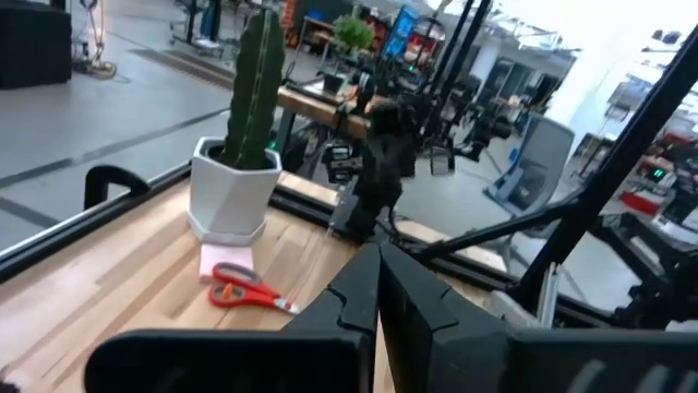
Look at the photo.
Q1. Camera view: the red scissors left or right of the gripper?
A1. left

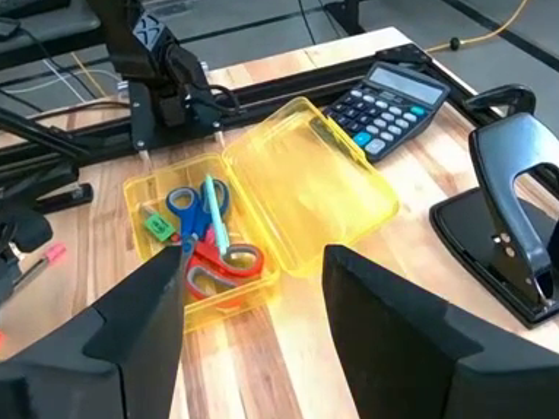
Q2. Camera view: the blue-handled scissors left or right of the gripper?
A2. left

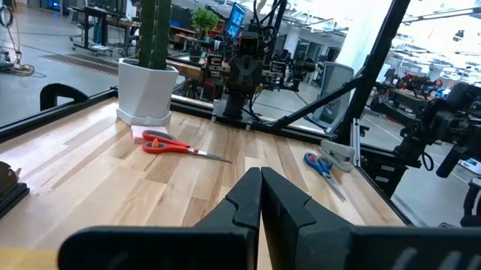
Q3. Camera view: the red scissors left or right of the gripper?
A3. left

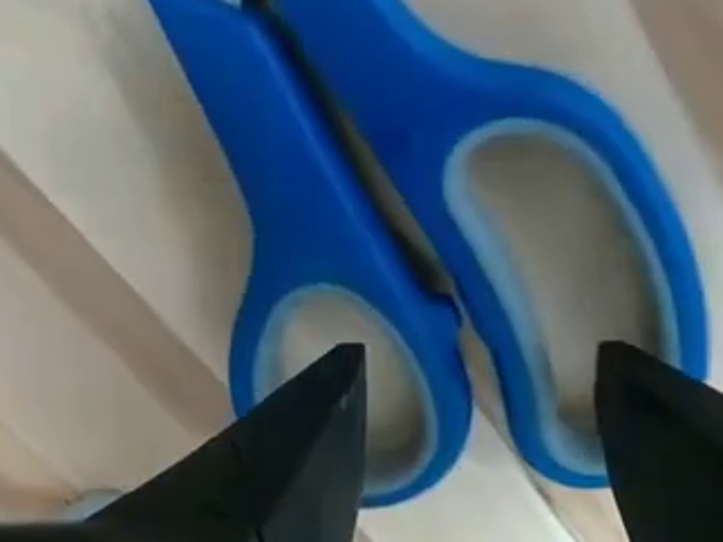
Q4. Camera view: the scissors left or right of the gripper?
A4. left

